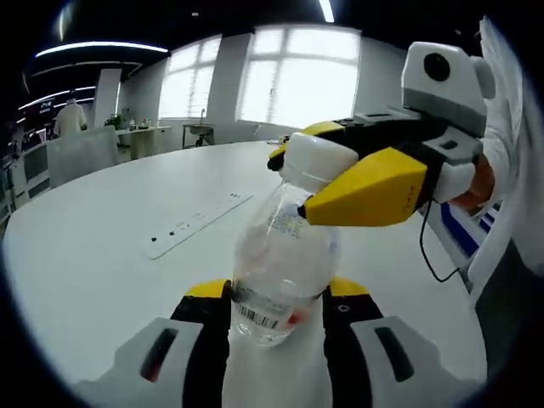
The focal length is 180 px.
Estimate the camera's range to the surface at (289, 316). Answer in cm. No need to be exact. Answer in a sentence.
The surface at (289, 316) is at a depth of 8 cm.
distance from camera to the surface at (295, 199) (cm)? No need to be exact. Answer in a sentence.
The estimated depth of the surface at (295, 199) from the camera is 7 cm.
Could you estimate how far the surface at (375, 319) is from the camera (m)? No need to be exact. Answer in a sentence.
The surface at (375, 319) has a depth from the camera of 0.06 m.
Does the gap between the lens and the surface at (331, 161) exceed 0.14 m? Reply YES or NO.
NO
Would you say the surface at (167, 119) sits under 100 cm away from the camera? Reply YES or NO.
NO
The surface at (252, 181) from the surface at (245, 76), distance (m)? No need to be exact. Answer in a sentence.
From the surface at (252, 181) to the surface at (245, 76) it is 2.67 m.
